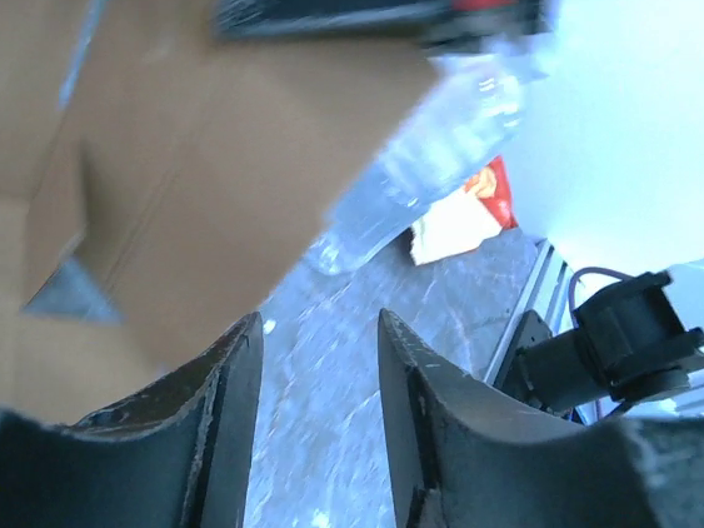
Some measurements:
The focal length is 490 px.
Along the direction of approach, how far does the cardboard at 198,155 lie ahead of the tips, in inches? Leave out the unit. 2.5
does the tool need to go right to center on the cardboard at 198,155 No
